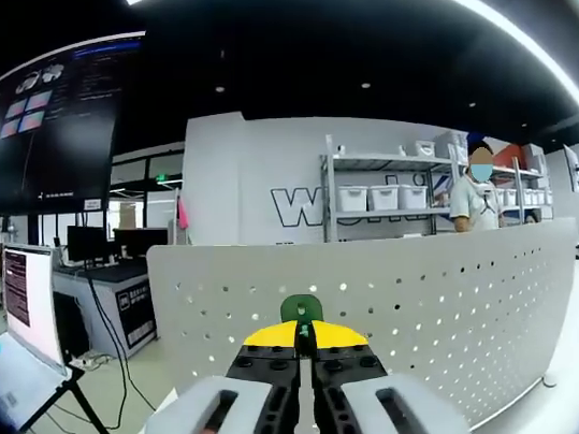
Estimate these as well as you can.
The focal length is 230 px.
The camera's distance to the surface at [456, 324] comes out to 17.4 cm.
The additional distance from the camera to the surface at [216, 211], beyond the surface at [252, 248], is 238.2 cm.
Of the surface at [355, 280] and the surface at [198, 134], the more remote from the camera is the surface at [198, 134].
The camera is separated from the surface at [279, 168] by 273.3 cm.
The photo places the surface at [304, 249] at a depth of 18.8 cm.
distance from the surface at [198, 134] to the surface at [252, 248] is roughly 295.8 cm
